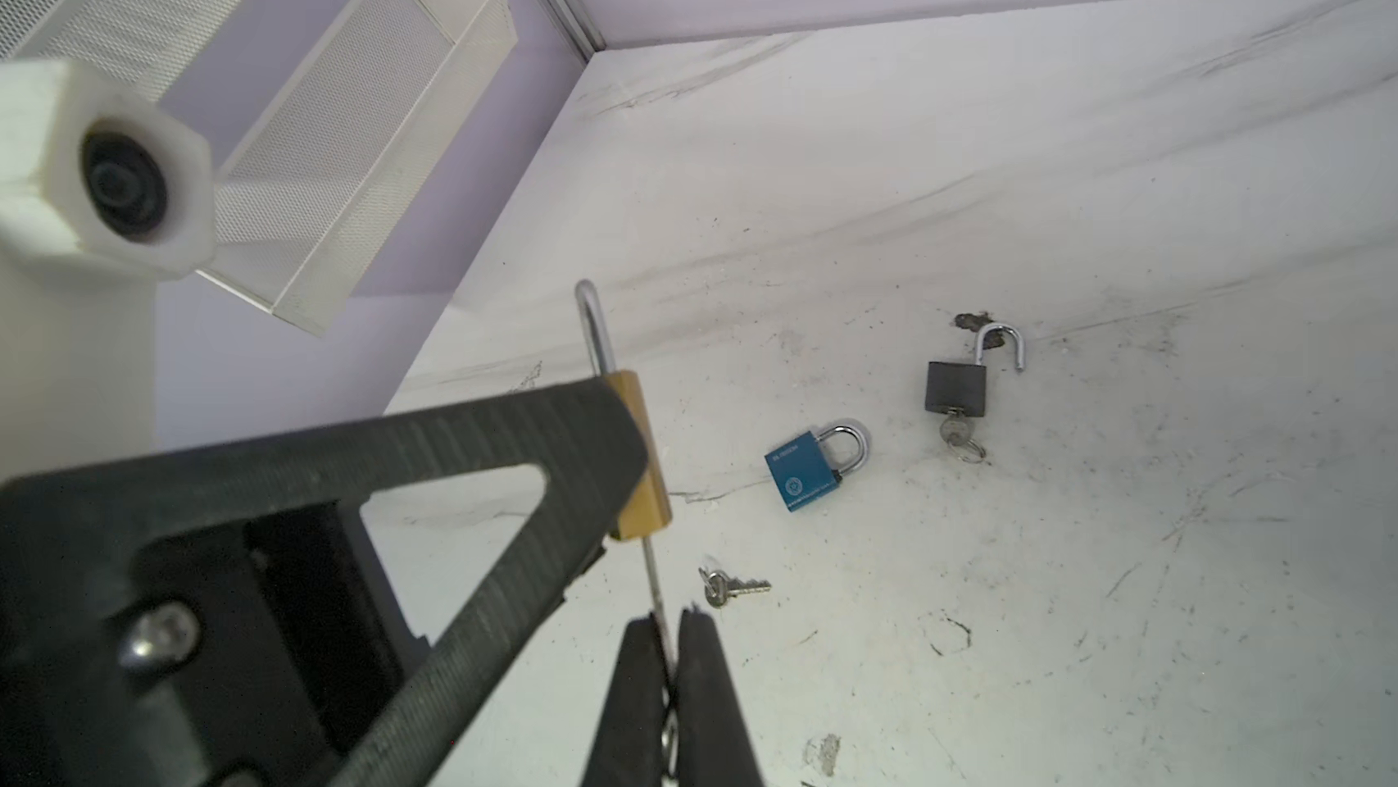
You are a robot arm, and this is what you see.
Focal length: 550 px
If a scanner moves across this frame right to left, which of the silver key at x=719, y=584 or the black padlock at x=955, y=383 gets scanned earlier?
(A) the silver key
(B) the black padlock
B

In top-left-origin pixel coordinates, is the y of the black padlock at x=955, y=383 minus the y of the silver key at x=719, y=584 negative or positive?
(A) negative
(B) positive
A

Moving your eyes downward from the top of the picture, which do you hit first: the black padlock at x=955, y=383 or the silver key at x=719, y=584?
(A) the black padlock
(B) the silver key
A

Someone told to hand over the left one of the silver key at x=719, y=584 and the black padlock at x=955, y=383, as seen in this photo, gives the silver key at x=719, y=584. Was that wrong?
(A) yes
(B) no
B

